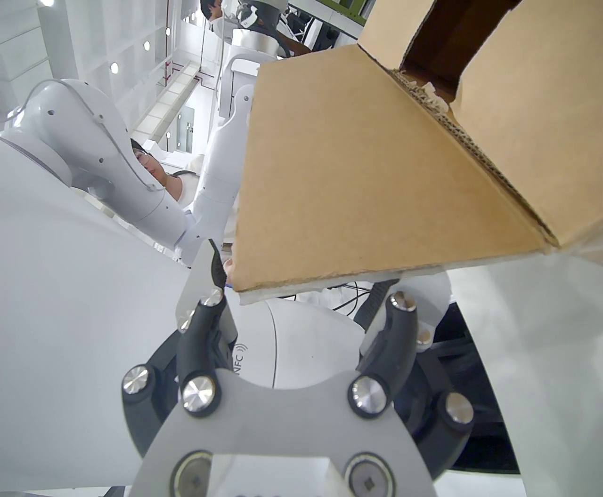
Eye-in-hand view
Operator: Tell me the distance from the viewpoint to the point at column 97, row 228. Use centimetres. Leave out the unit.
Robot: 20.0
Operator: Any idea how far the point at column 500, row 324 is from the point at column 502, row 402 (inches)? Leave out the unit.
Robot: 2.8
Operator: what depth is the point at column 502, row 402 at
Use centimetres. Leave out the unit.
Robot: 18.6
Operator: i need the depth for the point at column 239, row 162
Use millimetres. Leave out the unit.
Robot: 409
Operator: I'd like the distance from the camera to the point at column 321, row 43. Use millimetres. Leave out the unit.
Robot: 2427
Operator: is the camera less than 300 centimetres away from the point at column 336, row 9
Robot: Yes
